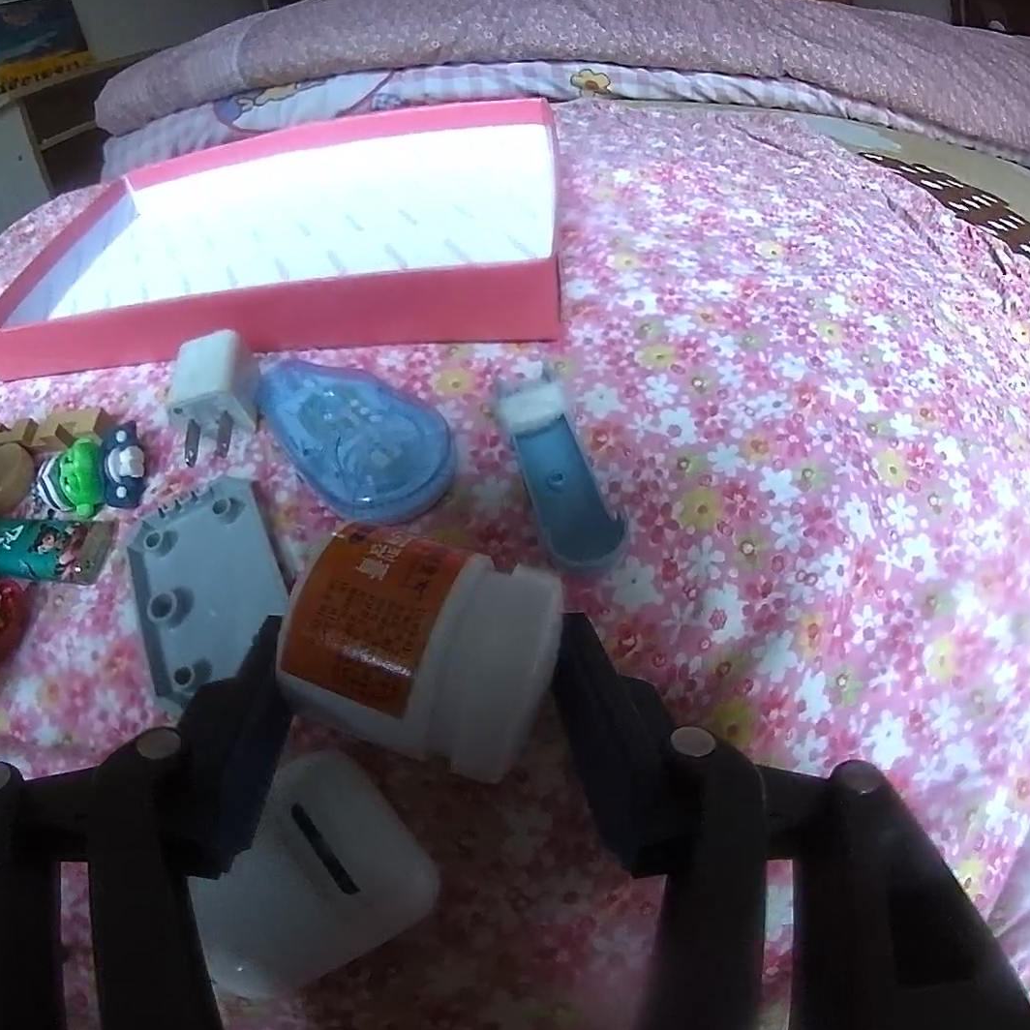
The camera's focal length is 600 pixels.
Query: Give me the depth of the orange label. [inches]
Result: 3.9 inches
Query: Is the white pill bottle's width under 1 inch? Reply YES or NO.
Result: NO
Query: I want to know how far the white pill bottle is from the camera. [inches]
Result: 3.7 inches
